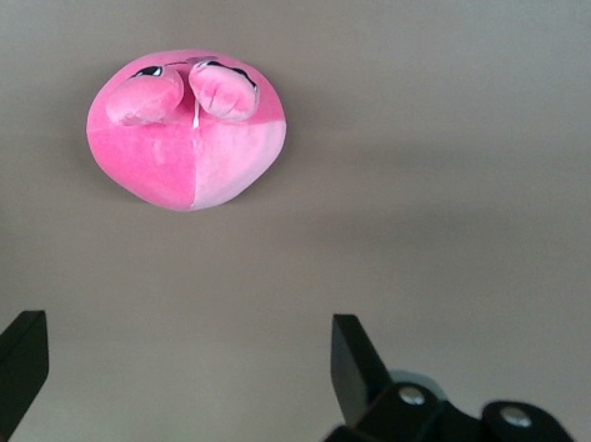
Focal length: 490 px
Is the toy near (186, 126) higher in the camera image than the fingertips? yes
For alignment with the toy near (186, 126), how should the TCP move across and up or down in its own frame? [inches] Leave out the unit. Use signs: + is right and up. [-0.8, 2.1]
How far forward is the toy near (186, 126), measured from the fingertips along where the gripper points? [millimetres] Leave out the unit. 233
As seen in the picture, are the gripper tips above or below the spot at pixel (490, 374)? above
